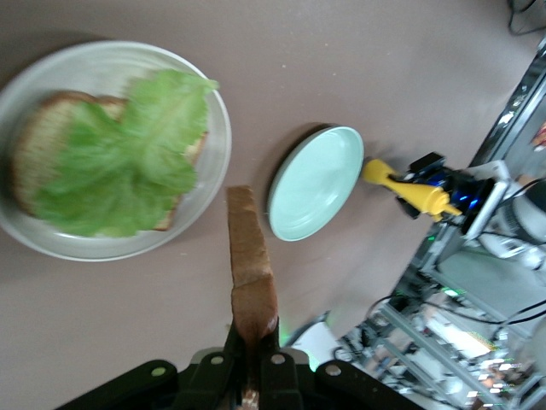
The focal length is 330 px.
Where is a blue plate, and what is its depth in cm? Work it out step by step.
Position in the image: (316, 179)
Endpoints: (279, 238), (347, 127)
Size in pixels = √((347 - 279)² + (238 - 127)²) = 130 px
Physical size ≈ 19.9 cm
Distance from the camera = focal length × physical size / size in pixels = 330 × 19.9 / 130 = 50.5 cm
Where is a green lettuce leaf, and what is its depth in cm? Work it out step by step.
Position in the image: (124, 170)
Endpoints: (105, 234), (140, 79)
Size in pixels = √((140 - 105)² + (234 - 79)²) = 159 px
Physical size ≈ 14.1 cm
Distance from the camera = focal length × physical size / size in pixels = 330 × 14.1 / 159 = 29.3 cm
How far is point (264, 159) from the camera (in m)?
0.438
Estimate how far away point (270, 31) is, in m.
0.340
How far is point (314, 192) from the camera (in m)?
0.557
